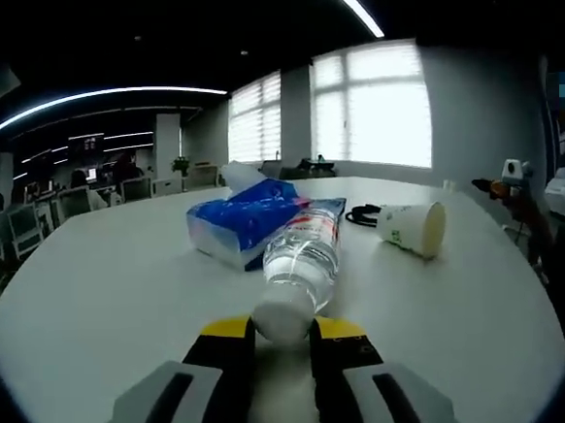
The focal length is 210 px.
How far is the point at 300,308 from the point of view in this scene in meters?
0.090

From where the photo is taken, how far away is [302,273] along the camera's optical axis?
0.111 metres

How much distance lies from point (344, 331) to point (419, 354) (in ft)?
0.227

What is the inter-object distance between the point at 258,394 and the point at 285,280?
2.63 inches

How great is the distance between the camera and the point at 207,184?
9.474 feet

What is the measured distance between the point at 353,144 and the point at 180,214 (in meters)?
2.869

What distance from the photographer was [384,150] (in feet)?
8.042

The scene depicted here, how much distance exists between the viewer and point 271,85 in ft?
12.299

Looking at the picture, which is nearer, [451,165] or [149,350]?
[149,350]

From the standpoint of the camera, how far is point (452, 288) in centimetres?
14.6

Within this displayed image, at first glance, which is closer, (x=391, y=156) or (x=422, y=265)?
(x=422, y=265)

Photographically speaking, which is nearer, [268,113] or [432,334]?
[432,334]

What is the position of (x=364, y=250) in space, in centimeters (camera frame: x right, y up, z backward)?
(11.0, -5.2, -25.6)

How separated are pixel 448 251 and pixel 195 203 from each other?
66.5cm

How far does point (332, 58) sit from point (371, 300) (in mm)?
3851

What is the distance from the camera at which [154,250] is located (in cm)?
25.6

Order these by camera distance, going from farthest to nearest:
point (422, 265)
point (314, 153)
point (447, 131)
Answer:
point (314, 153) → point (447, 131) → point (422, 265)

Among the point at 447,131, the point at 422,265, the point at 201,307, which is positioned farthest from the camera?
the point at 447,131

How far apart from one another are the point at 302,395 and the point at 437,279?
186mm

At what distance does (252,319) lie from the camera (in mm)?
95

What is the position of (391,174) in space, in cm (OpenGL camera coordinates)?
(140.5, 49.9, -236.1)

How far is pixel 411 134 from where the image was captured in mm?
2105

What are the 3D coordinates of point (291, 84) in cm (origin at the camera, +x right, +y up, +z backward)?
(15.7, 241.2, -336.8)
